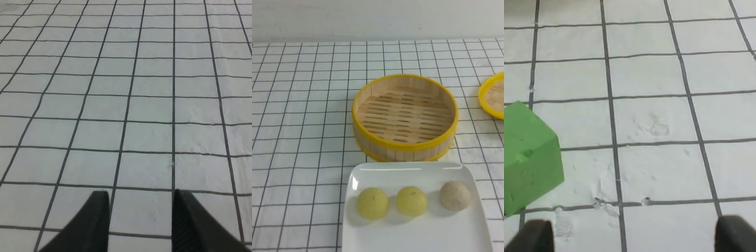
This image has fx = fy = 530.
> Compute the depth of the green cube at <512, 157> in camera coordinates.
~0.236 metres
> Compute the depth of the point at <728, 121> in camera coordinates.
~0.302 metres
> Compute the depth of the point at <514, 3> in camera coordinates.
~0.389 metres
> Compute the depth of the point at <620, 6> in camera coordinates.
~0.387 metres
